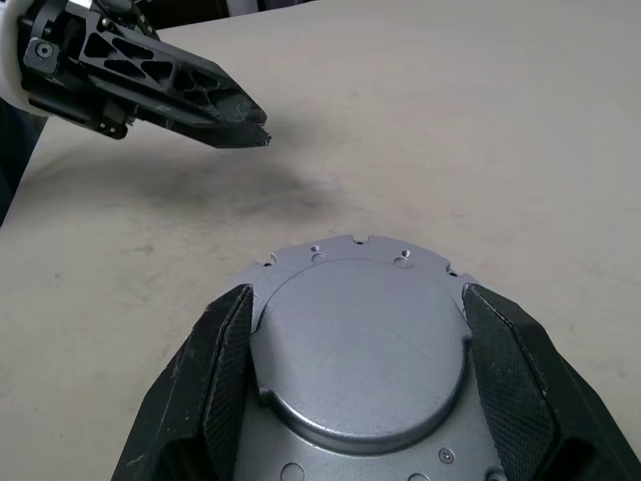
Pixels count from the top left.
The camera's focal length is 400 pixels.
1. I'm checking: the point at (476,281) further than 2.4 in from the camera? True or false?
true
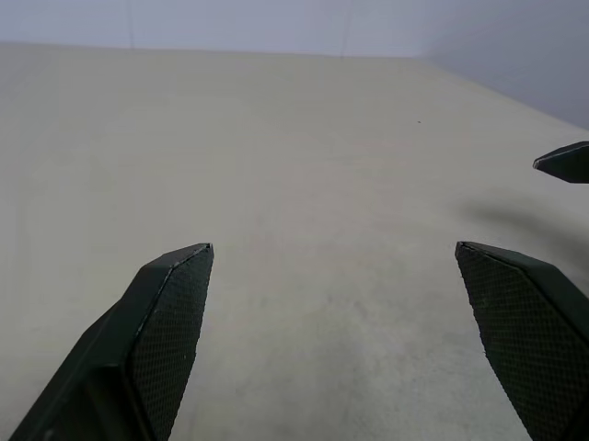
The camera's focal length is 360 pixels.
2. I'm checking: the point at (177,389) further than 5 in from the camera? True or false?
false
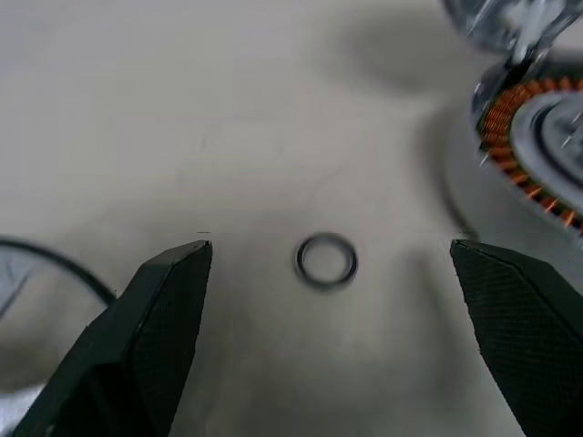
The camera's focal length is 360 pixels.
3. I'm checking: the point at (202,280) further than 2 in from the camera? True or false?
true
